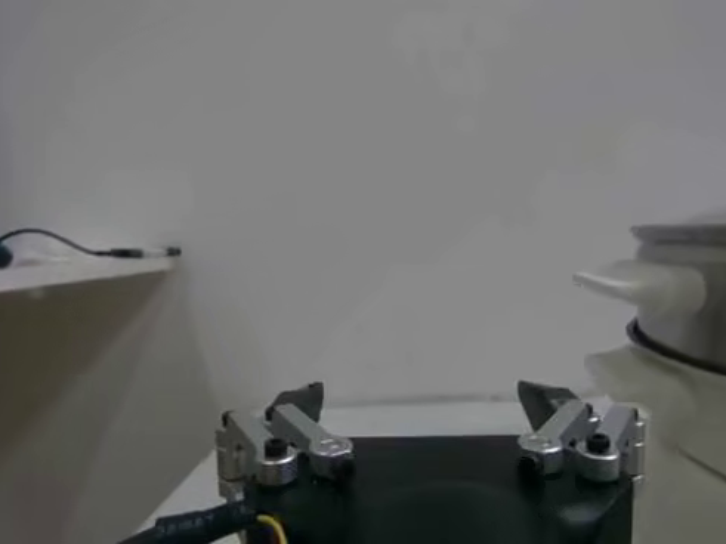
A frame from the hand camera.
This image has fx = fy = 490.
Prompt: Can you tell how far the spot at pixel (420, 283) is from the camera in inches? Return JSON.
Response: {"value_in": 25.2}

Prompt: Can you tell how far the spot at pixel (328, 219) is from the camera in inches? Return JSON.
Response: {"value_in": 25.6}

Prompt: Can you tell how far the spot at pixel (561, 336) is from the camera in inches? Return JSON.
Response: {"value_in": 24.5}

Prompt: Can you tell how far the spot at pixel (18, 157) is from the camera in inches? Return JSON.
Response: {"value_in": 27.4}

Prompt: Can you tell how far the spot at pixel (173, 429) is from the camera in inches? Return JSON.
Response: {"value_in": 27.4}

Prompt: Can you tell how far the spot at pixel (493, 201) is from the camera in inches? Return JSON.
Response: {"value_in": 24.5}

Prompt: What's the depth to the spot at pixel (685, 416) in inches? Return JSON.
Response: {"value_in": 9.9}

